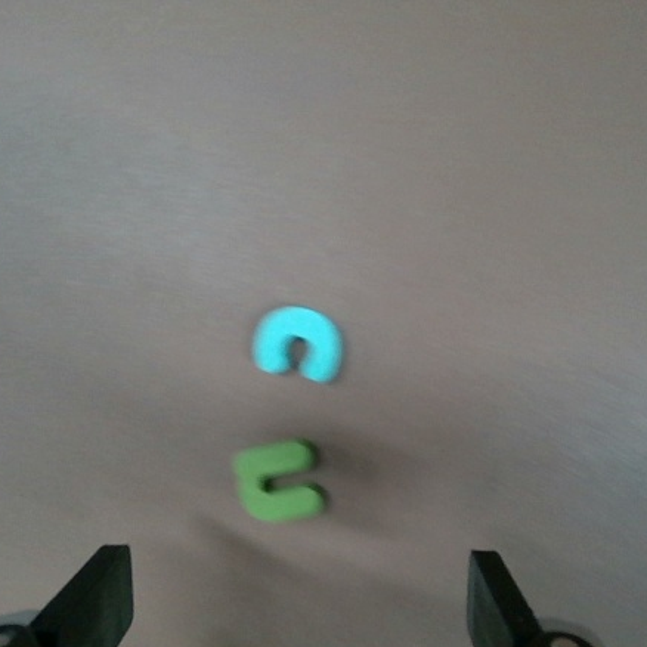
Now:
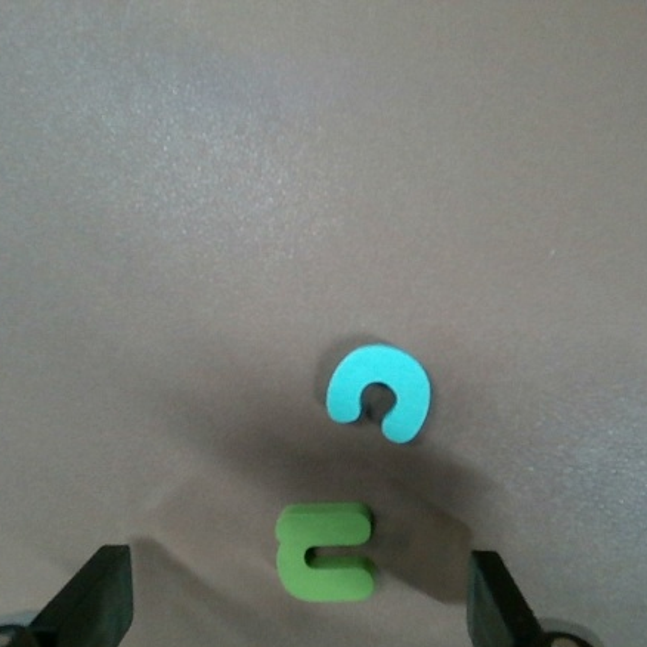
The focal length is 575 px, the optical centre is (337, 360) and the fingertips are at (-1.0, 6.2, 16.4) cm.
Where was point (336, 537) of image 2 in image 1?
[284, 466]
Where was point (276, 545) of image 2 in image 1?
[235, 478]
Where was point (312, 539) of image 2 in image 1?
[263, 470]
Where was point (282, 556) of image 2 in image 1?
[241, 486]
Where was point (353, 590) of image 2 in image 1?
[306, 508]
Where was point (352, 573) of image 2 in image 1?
[302, 494]
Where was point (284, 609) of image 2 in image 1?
[252, 534]
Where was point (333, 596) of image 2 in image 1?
[289, 514]
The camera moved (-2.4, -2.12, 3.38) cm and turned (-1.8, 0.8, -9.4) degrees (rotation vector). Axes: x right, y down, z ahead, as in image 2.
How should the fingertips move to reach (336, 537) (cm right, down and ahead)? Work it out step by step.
Match in image 1: (284, 466)
Lens distortion: small
Without the rotation = (284, 466) rotated by (1.8, -0.8, 9.4) degrees = (261, 437)
Shift in y = 437 − 537 = -100 px
Pixels from centre = 437 − 360 = 77 px
Depth = (focal length × move down − pixels from centre × move ahead) / shift = (575 × (-2.12) − 77 × 3.38) / (-100) = (-1219 − 260.26) / (-100) = -1479.26 / (-100) = 14.8 cm
Right of the camera = (x − centre x) × depth / focal length = (336 − 337) × 14.8 / 575 = 0.0 cm
Down from the camera = (y − centre y) × depth / focal length = (537 − 360) × 14.8 / 575 = 4.6 cm
From the fingertips = (right, down, depth) − fingertips = (0.0, 4.6, 14.8) − (-1.0, 6.2, 16.4) = (1.0, -1.6, -1.6) cm
Would closing now pinch that exact spot? maybe
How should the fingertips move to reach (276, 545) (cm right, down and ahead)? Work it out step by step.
Match in image 1: (235, 478)
Lens distortion: small
Without the rotation = (235, 478) rotated by (1.8, -0.8, 9.4) degrees = (211, 441)
Shift in y = 441 − 545 = -104 px
Pixels from centre = 441 − 360 = 81 px
Depth = (focal length × move down − pixels from centre × move ahead) / shift = (575 × (-2.12) − 81 × 3.38) / (-104) = (-1219 − 273.78) / (-104) = -1492.78 / (-104) = 14.4 cm
Right of the camera = (x − centre x) × depth / focal length = (276 − 337) × 14.4 / 575 = -1.5 cm
Down from the camera = (y − centre y) × depth / focal length = (545 − 360) × 14.4 / 575 = 4.6 cm
From the fingertips = (right, down, depth) − fingertips = (-1.5, 4.6, 14.4) − (-1.0, 6.2, 16.4) = (-0.5, -1.6, -2.0) cm
Would closing now pinch that exact spot? maybe
